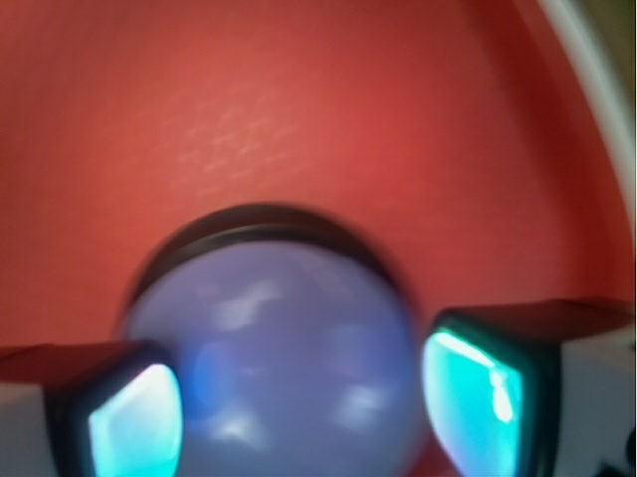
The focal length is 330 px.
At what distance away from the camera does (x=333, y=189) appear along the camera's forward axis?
103mm

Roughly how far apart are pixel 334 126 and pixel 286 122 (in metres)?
0.01

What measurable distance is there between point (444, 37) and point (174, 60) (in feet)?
0.28

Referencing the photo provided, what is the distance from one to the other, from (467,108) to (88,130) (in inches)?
4.74

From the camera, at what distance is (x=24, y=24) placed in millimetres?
92

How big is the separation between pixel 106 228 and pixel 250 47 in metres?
0.07

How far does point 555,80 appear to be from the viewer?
9.2 centimetres

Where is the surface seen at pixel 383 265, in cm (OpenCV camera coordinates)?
(2.6, 0.7, 10.6)

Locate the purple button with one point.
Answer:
[269, 369]

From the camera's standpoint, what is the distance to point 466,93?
10.5 cm

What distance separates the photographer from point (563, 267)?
111 mm

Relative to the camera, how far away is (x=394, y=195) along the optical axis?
105mm

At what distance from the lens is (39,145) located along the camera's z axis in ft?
0.31

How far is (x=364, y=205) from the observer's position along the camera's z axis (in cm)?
10.4

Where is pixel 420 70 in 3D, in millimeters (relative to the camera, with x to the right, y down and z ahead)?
(38, -56, 103)
